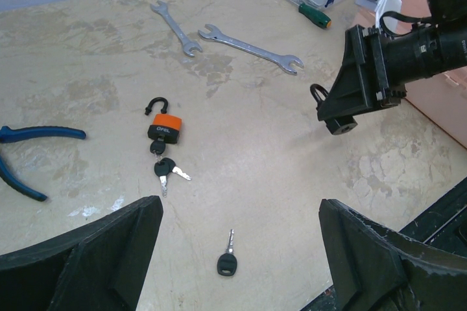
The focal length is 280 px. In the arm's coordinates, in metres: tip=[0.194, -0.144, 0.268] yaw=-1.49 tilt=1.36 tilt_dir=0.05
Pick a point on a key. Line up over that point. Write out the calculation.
Key: at (226, 265)
Where the gripper would land: (218, 270)
Offset right in the picture ≈ 0.010 m
Offset up in the picture ≈ 0.005 m
Picture right, in the arm's axes = (cos(yaw), sin(yaw)) = (cos(-1.49), sin(-1.49)) = (0.081, -0.997)
Picture up, in the arm's axes = (-sin(yaw), cos(yaw)) = (0.997, 0.081)
Move = offset right · picture right + offset up · picture up = 0.010 · (0.081, -0.997) + 0.005 · (0.997, 0.081) = (0.006, -0.010) m
Goal = tip + move = (0.194, -0.144) + (0.006, -0.010) = (0.200, -0.154) m
Length of the move = √(0.006² + (-0.010)²) = 0.012 m
Lined up already (within 0.02 m)? 0.012 < 0.02, so yes
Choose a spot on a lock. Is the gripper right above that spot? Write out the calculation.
Lock: at (163, 131)
Where the gripper would land: (218, 270)
Offset right in the picture ≈ -0.098 m
Offset up in the picture ≈ 0.194 m
Picture right, in the arm's axes = (cos(yaw), sin(yaw)) = (cos(-1.49), sin(-1.49)) = (0.081, -0.997)
Picture up, in the arm's axes = (-sin(yaw), cos(yaw)) = (0.997, 0.081)
Move = offset right · picture right + offset up · picture up = -0.098 · (0.081, -0.997) + 0.194 · (0.997, 0.081) = (0.185, 0.113) m
Goal = tip + move = (0.194, -0.144) + (0.185, 0.113) = (0.379, -0.031) m
Length of the move = √(0.185² + 0.113²) = 0.217 m
Lined up (within 0.02 m)? 0.217 ≥ 0.02, so no
